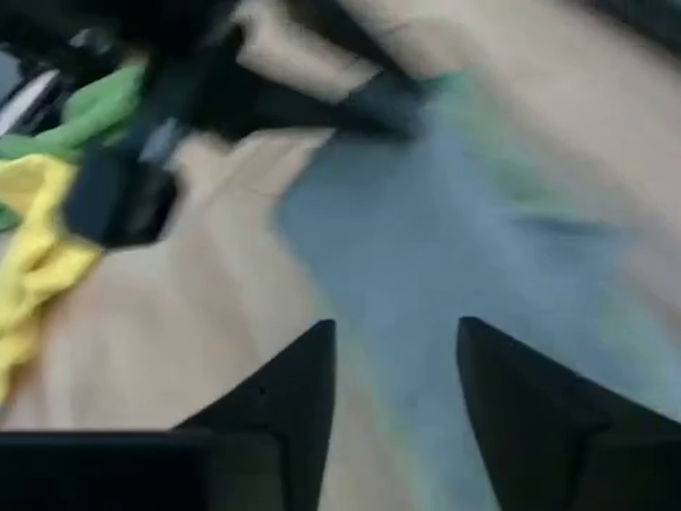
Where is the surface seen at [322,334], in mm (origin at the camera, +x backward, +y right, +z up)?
(-94, -4, -16)

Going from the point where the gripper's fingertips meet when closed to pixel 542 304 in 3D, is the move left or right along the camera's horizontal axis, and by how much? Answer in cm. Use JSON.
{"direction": "right", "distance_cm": 9.0}

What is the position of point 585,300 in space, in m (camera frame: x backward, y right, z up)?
(-0.222, 0.121, -0.022)

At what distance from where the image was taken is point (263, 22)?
0.443 metres

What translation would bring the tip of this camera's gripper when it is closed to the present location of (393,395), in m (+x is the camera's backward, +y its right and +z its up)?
(-0.155, 0.018, -0.062)

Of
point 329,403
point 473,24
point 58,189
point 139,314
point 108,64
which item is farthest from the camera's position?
point 108,64

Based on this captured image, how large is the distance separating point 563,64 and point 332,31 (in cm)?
17.6

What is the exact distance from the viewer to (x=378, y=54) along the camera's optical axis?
16.8 cm

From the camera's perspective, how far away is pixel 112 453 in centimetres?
3.5

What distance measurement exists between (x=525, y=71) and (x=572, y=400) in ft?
0.893

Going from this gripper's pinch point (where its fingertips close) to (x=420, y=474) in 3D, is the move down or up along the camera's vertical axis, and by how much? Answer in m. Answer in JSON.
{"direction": "down", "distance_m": 0.099}

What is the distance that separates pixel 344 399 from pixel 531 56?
245 millimetres

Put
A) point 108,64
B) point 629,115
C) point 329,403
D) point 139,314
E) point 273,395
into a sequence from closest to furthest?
point 273,395 → point 329,403 → point 629,115 → point 139,314 → point 108,64

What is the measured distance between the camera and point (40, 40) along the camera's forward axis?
520mm

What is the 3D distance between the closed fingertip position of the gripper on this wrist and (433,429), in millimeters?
162

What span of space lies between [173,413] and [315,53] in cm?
31.3

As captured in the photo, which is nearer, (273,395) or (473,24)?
(273,395)

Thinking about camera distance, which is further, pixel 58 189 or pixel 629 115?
pixel 58 189

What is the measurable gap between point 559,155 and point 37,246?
0.493 meters

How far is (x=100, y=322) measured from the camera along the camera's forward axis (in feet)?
1.412

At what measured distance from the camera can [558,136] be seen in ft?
0.856

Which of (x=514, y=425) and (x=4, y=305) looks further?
(x=4, y=305)

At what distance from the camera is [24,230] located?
490mm

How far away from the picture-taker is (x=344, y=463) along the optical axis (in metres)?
0.267

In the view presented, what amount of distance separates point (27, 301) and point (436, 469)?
1.415 ft

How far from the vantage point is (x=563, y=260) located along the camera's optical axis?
23.6 centimetres

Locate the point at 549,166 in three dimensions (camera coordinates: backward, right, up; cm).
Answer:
(-25.8, 12.0, 5.0)
